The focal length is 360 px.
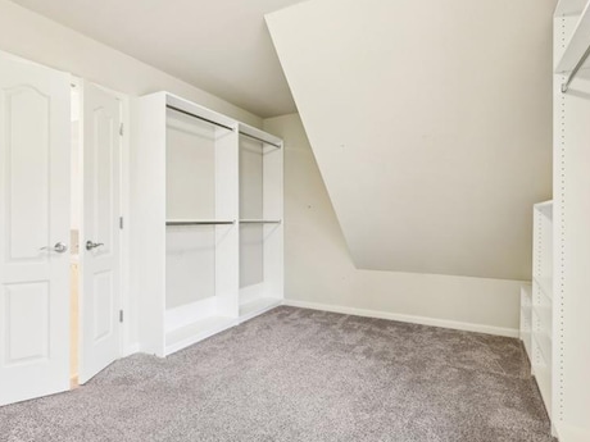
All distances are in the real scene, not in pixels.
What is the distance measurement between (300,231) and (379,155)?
1845 millimetres

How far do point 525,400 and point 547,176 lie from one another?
1.54 m

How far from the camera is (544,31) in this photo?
204 centimetres

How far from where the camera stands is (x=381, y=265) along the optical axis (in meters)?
4.05

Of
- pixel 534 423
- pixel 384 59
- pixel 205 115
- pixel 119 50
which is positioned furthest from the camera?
pixel 205 115

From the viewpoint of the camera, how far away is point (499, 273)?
3594 millimetres

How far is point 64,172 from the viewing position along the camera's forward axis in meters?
2.33

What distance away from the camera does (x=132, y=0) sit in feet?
7.22

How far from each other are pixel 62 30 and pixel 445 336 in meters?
4.02

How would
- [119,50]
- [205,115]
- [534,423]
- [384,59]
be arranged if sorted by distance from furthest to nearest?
[205,115] > [119,50] > [384,59] > [534,423]

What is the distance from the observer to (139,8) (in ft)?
7.48

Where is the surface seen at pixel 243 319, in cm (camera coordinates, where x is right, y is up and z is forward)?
(-55, -105, 376)

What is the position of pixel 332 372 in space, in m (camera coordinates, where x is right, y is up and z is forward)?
(0.27, -1.10, 2.59)

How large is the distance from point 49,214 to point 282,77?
225cm

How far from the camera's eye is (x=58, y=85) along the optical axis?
90.6 inches

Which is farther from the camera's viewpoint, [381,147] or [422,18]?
[381,147]

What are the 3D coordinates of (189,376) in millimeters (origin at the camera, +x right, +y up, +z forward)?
(-744, -1090, 2465)

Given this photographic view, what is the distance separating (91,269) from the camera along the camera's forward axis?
8.32ft

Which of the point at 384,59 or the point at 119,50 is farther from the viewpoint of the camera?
the point at 119,50

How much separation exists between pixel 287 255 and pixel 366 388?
242cm

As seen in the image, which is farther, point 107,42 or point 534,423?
point 107,42

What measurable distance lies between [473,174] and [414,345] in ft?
5.01

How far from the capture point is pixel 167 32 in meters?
2.57
